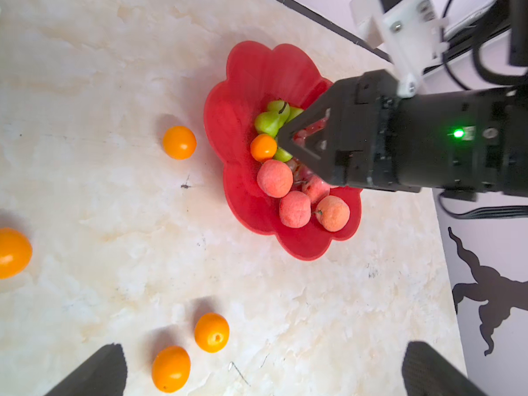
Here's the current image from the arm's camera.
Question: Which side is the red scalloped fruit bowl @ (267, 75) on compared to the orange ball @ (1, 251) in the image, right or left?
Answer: right

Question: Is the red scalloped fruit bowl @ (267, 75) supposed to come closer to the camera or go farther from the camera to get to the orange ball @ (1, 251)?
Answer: closer

